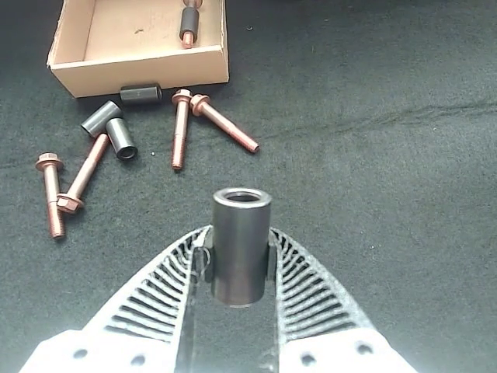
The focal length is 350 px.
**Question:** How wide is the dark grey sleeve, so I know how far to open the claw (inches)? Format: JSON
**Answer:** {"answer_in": 0.8}

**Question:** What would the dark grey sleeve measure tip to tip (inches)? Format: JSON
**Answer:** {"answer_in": 1.6}

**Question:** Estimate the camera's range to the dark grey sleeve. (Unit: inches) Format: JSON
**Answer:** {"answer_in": 4.6}

